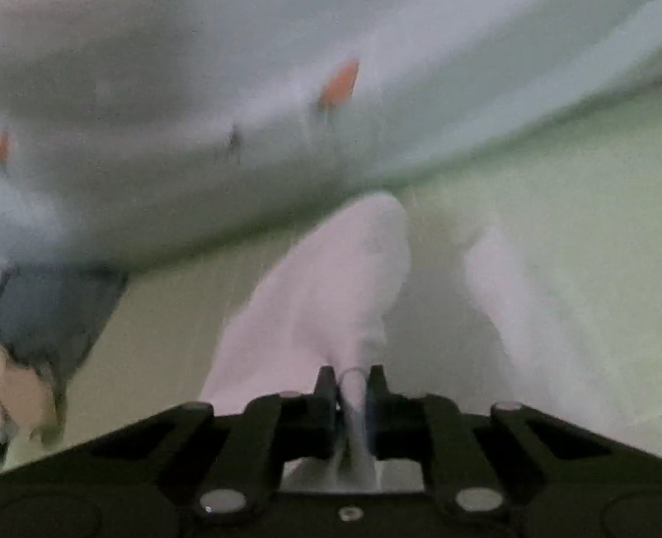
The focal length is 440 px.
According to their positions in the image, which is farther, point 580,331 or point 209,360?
point 209,360

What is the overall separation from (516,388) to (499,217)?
0.620 ft

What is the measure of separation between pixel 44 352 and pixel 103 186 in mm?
240

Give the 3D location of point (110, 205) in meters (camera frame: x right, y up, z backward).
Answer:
(-0.284, 0.081, -0.507)

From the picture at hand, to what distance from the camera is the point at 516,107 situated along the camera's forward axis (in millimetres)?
416

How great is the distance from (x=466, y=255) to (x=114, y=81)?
39.2 centimetres

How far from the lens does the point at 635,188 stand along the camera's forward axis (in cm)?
34.3

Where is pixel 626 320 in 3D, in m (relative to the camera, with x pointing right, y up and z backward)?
(0.213, -0.038, -0.263)

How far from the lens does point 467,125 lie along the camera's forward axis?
17.14 inches

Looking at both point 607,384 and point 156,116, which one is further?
point 156,116

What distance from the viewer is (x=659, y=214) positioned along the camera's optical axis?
1.016 ft

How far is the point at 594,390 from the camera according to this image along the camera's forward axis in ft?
0.784

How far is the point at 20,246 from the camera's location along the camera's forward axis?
0.560 meters

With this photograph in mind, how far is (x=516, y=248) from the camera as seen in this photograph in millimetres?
359

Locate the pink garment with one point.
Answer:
(322,306)

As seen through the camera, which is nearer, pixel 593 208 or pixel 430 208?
pixel 593 208

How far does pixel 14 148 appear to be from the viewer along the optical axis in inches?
16.81

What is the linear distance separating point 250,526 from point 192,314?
466mm
